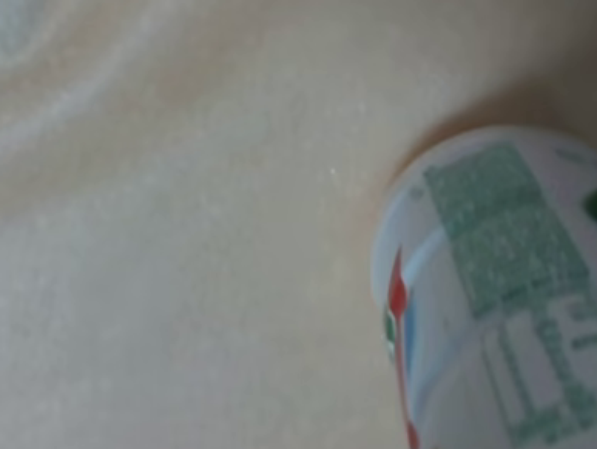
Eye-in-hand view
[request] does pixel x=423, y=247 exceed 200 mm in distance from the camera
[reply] No
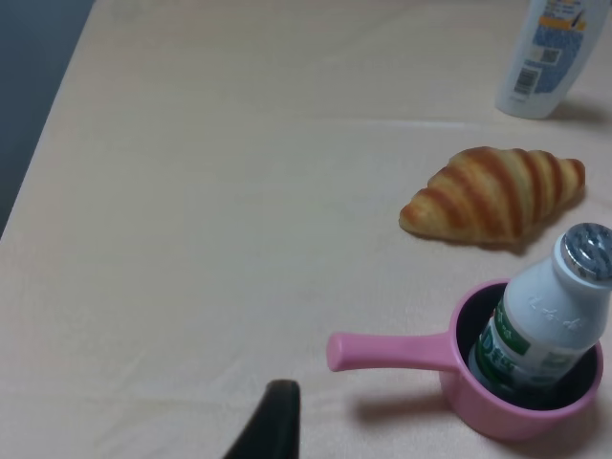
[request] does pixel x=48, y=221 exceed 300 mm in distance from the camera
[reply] Yes
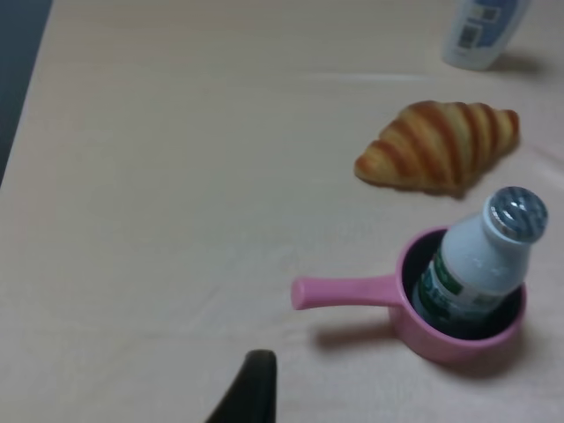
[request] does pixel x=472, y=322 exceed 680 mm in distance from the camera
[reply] No
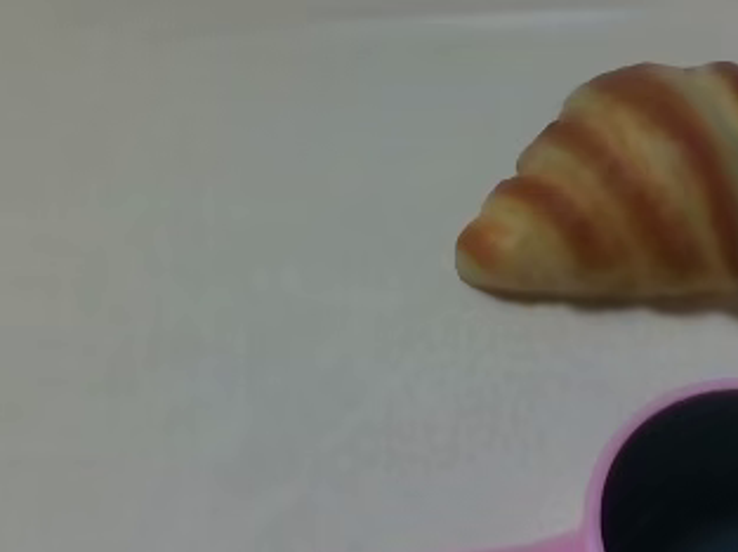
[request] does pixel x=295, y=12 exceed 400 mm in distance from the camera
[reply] Yes
